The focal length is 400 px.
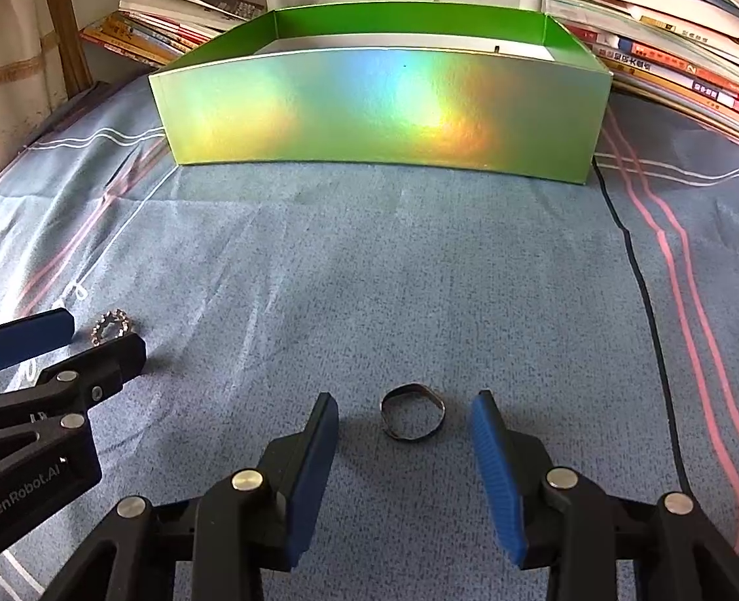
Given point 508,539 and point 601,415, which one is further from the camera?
point 601,415

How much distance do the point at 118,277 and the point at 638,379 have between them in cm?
24.7

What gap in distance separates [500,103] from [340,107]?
87mm

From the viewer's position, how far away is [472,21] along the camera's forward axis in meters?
0.30

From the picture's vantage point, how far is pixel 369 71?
0.18 m

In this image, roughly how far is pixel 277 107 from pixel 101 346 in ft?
0.52

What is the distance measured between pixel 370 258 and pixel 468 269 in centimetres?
4.4

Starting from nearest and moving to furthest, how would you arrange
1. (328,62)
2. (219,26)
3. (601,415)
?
(601,415), (328,62), (219,26)

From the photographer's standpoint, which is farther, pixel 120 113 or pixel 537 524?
pixel 120 113

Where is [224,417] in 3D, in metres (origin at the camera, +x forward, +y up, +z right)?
(0.133, -0.041, -0.052)

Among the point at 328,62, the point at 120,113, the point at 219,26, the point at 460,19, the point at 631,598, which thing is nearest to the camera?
the point at 631,598

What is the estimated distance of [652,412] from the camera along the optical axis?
0.381 ft

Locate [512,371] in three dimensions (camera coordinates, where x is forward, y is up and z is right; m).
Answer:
(0.136, -0.025, 0.050)

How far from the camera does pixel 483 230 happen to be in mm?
186

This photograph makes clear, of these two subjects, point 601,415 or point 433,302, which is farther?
point 433,302

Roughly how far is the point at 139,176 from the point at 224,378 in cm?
20.7

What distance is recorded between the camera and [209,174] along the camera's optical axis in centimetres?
24.6

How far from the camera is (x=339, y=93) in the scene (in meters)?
0.20

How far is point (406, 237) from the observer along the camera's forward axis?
18.6 centimetres

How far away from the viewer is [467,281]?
16.6cm

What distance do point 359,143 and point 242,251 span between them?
9.2 centimetres

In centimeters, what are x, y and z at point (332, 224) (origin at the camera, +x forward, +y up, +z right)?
(19.6, 3.7, -1.8)

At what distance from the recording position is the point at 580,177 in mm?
204
